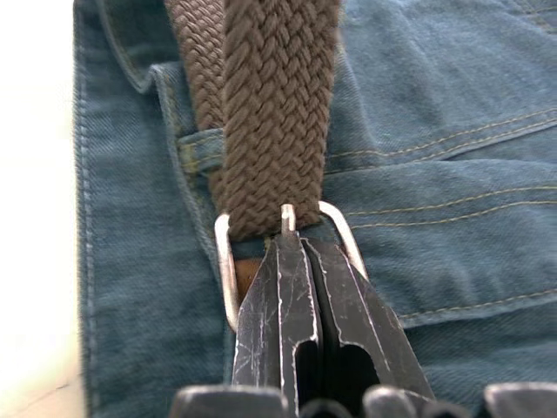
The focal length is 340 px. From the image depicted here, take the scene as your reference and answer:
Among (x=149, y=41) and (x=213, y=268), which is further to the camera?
(x=149, y=41)

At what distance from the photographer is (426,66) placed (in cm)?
17.0

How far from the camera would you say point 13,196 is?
0.108m

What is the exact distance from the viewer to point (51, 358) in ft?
0.293

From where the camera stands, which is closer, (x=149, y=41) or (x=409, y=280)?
(x=409, y=280)

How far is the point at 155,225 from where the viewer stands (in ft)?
0.364

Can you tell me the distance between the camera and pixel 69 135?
0.121 m

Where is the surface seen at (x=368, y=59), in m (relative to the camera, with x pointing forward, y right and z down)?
(0.170, 0.045, -0.075)

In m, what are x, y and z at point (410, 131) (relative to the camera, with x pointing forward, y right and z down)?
(0.149, 0.057, -0.034)

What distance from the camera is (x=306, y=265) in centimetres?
7.7

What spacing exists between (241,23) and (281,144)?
0.030 meters

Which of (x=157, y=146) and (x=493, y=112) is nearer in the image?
(x=157, y=146)

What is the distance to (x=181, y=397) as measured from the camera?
0.147 ft

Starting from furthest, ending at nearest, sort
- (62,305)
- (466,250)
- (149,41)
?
(149,41)
(466,250)
(62,305)

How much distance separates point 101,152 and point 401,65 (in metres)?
0.143

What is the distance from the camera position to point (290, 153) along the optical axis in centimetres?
9.3

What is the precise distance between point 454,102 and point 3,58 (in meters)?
0.195

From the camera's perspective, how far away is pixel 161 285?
0.102 m

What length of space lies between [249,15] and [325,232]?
6.3cm

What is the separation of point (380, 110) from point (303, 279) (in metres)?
0.110

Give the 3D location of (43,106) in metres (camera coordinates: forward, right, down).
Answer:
(0.125, -0.088, -0.038)

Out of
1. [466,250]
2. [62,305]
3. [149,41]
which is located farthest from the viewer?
[149,41]

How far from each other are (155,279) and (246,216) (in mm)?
34
